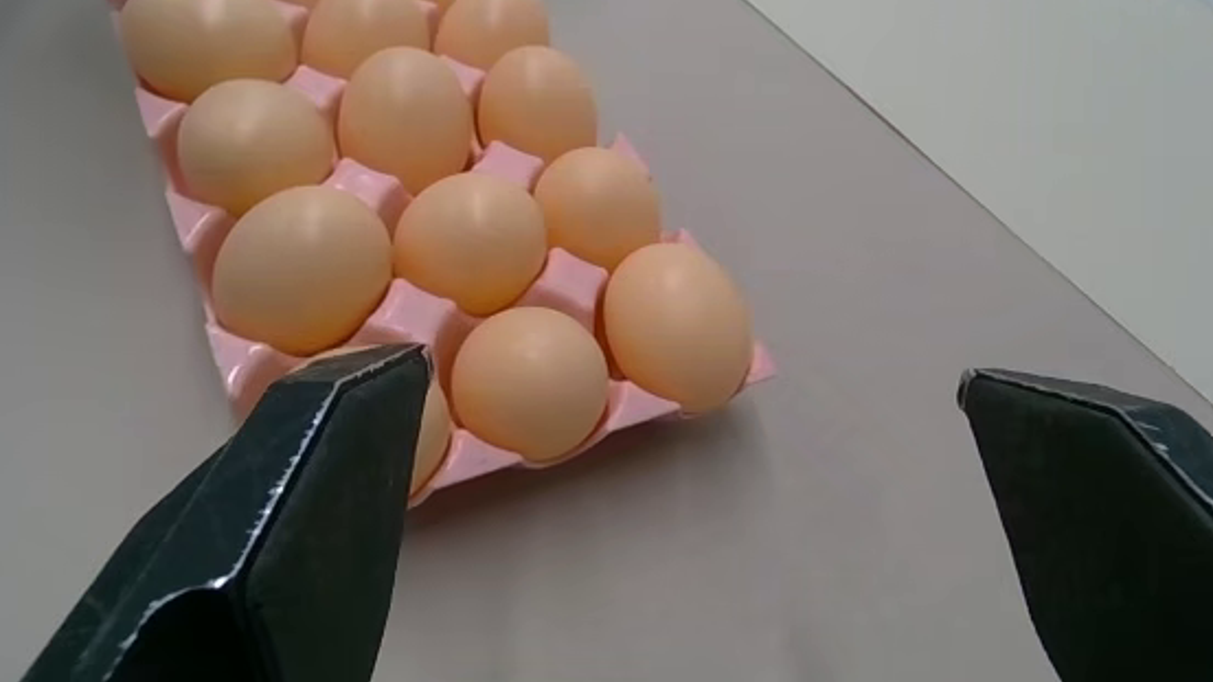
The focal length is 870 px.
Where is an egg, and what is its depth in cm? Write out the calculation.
Pixel: (529, 380)
Endpoints: (463, 346), (602, 416)
Apparent size = √((602 − 463)² + (416 − 346)²) = 156 px
Physical size ≈ 3.8 cm
Depth = focal length × physical size / apparent size = 870 × 3.8 / 156 = 21.2 cm
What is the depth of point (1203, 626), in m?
0.064
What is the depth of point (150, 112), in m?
0.249
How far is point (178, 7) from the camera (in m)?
0.252
